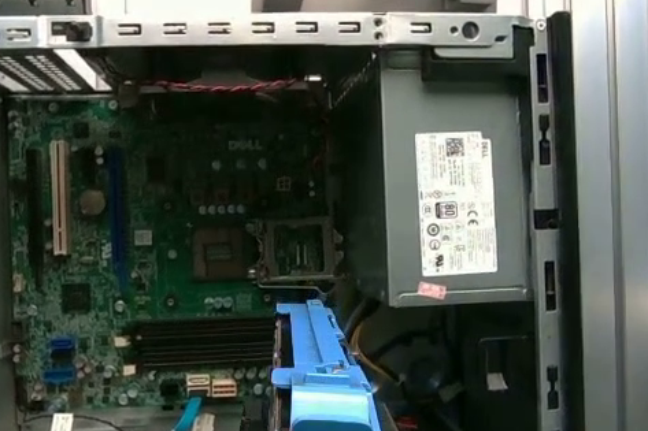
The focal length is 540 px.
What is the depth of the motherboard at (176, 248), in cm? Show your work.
Actual size ≈ 24.4 cm
Opposite edges: (13, 253), (336, 245)
Size in the image = sqrt((336 - 13)^2 + (253 - 245)^2) = 323 px
Distance from the camera = focal length * actual size / size in the image = 540 * 24.4 / 323 = 40.8 cm
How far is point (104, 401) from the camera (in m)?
0.414
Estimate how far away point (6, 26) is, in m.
0.260
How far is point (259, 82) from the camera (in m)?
0.281
